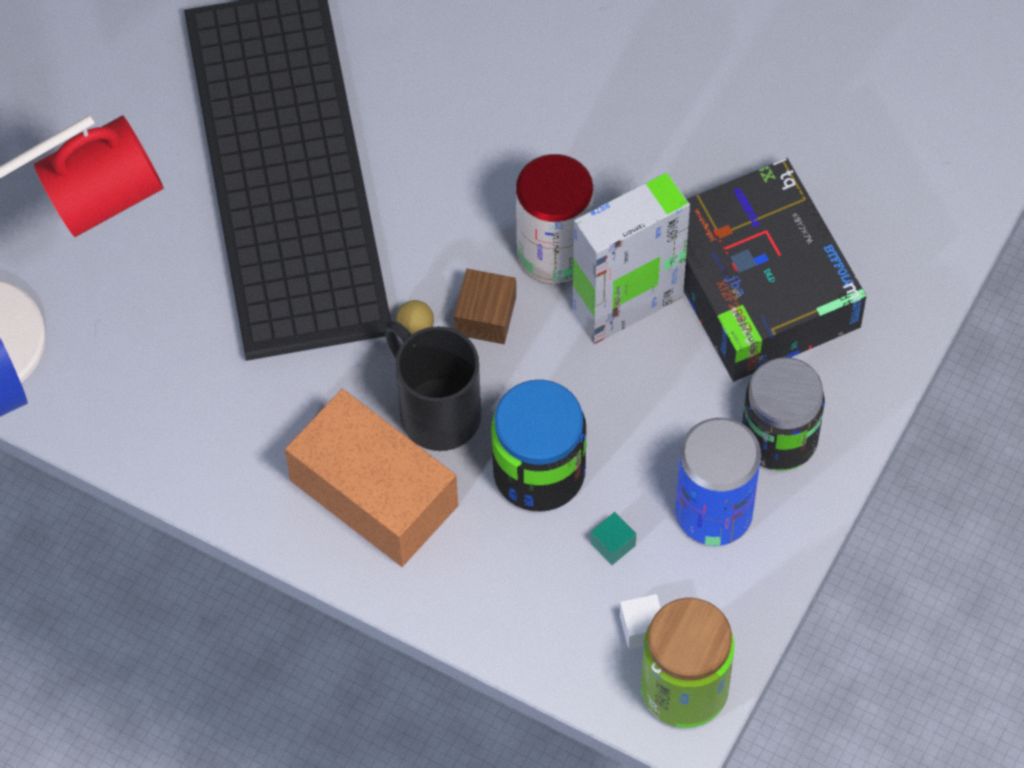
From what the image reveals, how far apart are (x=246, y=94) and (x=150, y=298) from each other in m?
0.21

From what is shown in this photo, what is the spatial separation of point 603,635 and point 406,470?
21.4 centimetres

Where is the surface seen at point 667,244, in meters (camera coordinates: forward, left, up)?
(2.879, -0.131, 0.117)

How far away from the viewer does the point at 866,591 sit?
3706mm

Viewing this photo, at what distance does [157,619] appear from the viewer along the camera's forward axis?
12.138 ft

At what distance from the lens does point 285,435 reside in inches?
115.55

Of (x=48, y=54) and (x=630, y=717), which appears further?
(x=48, y=54)

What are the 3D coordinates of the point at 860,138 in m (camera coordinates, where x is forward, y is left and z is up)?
(3.057, -0.311, 0.219)

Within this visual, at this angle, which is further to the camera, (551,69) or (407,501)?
(551,69)

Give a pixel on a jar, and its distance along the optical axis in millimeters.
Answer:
(785, 412), 2833 millimeters

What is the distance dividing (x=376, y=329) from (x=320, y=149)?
0.18 metres

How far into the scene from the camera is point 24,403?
275.9 centimetres

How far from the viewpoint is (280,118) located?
10.015 feet

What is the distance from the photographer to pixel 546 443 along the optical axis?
281.0 centimetres

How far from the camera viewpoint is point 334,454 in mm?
2854

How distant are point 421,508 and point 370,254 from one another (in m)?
0.28

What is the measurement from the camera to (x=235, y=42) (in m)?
3.09

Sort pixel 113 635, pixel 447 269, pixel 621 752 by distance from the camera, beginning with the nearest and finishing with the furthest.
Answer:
pixel 621 752 < pixel 447 269 < pixel 113 635
